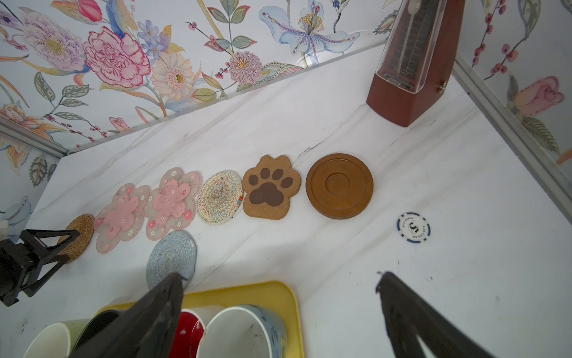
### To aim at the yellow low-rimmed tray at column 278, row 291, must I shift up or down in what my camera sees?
down

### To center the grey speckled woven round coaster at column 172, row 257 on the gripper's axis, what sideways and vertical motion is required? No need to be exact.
19 cm left, 22 cm down

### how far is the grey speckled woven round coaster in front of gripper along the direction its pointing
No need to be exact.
20 cm

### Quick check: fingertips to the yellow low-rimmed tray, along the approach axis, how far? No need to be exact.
13 cm

